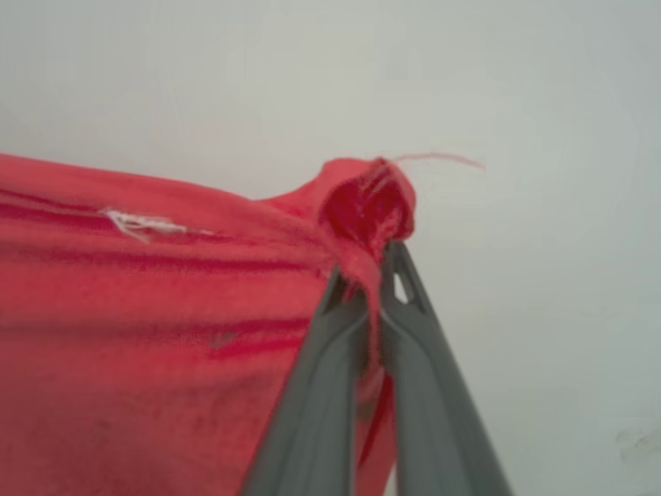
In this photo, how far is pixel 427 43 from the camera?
1.073ft

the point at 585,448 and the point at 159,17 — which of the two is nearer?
the point at 159,17

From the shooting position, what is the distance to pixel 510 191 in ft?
1.10

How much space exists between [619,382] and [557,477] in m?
0.13

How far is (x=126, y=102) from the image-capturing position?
1.209 ft

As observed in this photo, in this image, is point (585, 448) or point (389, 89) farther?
point (585, 448)

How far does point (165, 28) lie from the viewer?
345 mm

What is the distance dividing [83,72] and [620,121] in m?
0.44

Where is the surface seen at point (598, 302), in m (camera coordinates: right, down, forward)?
(0.230, 0.047, 0.351)

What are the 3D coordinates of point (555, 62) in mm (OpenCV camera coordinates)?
(178, -147, 318)

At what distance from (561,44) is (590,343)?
257 mm

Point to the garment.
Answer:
(57, 314)

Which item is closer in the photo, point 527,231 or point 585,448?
point 527,231

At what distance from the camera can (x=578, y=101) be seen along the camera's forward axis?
322 mm

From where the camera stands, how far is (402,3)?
0.32 m

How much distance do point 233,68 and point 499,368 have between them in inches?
13.64

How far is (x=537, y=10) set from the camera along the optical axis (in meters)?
0.31

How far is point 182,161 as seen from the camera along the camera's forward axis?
0.38m
